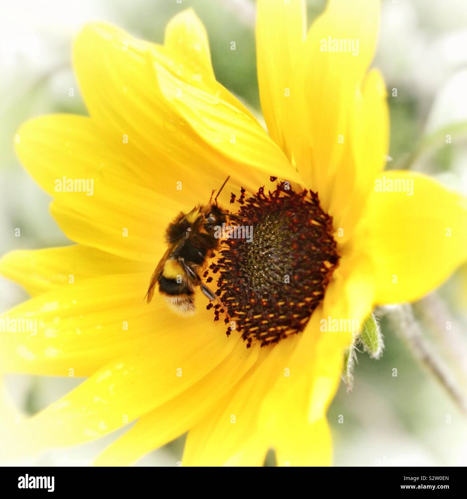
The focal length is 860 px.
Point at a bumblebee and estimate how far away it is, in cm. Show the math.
Position in the image: (189, 255)
Endpoints: (170, 305), (227, 176)
Apparent size = sqrt((227 - 170)**2 + (305 - 176)**2) = 141 px
Actual size ~ 2.1 cm
Depth = focal length * actual size / apparent size = 860 * 2.1 / 141 = 12.8 cm
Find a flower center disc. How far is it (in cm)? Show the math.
Position in the image: (274, 264)
Endpoints: (249, 346), (295, 192)
Apparent size = sqrt((295 - 249)**2 + (346 - 192)**2) = 161 px
Actual size ~ 2.4 cm
Depth = focal length * actual size / apparent size = 860 * 2.4 / 161 = 12.8 cm
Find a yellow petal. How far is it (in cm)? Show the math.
Position in the image: (159, 116)
Endpoints: (75, 47), (263, 182)
Apparent size = sqrt((263 - 75)**2 + (182 - 47)**2) = 231 px
Actual size ~ 3.4 cm
Depth = focal length * actual size / apparent size = 860 * 3.4 / 231 = 12.7 cm
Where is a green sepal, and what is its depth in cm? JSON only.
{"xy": [371, 337], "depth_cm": 11.8}
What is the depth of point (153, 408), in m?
0.128
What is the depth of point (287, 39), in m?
0.119
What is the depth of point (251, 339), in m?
0.134
